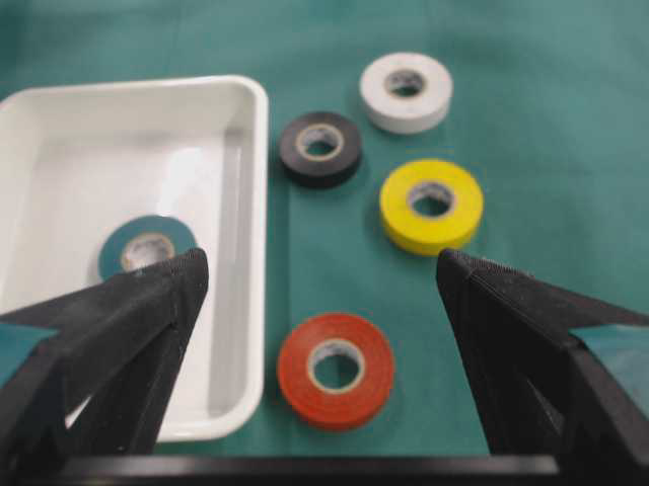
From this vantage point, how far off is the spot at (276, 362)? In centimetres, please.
Roughly 43.9 cm
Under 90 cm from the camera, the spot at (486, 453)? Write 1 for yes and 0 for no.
1
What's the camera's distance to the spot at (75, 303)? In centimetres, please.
Roughly 11.6 cm
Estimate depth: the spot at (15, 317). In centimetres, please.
Roughly 10.8 cm
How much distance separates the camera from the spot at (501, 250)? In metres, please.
Roughly 0.477 m
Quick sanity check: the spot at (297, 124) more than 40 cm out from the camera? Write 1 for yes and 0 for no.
1
